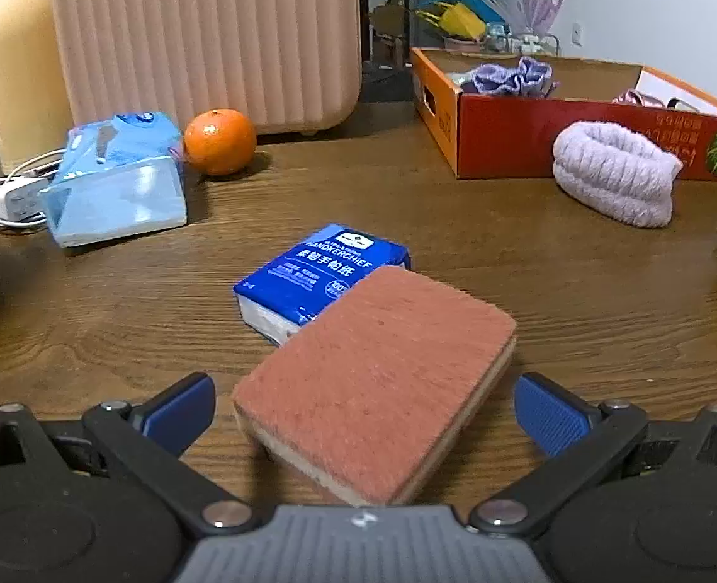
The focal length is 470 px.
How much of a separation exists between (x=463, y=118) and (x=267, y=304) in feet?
0.699

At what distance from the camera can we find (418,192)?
344 millimetres

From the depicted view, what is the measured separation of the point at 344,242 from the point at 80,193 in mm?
188

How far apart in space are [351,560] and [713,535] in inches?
1.98

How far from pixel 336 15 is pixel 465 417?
13.94 inches

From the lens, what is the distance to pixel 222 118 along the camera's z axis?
36.0 cm

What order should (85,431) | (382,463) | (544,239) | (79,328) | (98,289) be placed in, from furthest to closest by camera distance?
(544,239) → (98,289) → (79,328) → (382,463) → (85,431)

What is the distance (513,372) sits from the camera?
0.664 ft

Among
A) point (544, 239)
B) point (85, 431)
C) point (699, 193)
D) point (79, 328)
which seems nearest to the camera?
point (85, 431)

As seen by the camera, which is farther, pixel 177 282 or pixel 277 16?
pixel 277 16

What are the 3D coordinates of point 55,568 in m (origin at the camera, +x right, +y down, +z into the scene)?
(-0.038, 0.036, 0.042)

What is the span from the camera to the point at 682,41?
3.071 ft

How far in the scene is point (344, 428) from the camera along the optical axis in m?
0.147

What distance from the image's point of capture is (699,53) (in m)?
0.876

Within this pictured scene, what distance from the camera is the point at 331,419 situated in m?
0.150

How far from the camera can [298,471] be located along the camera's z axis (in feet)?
0.515

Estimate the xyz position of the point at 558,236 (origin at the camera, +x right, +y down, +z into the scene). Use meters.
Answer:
(0.132, -0.035, 0.291)

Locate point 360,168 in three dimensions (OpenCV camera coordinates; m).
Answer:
(0.001, -0.101, 0.382)

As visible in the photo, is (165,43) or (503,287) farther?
(165,43)

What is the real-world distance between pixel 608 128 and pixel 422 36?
8.972ft

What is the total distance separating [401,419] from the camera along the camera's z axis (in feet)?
0.488

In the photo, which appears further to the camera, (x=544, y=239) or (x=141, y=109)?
(x=141, y=109)

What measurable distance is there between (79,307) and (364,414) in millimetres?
199
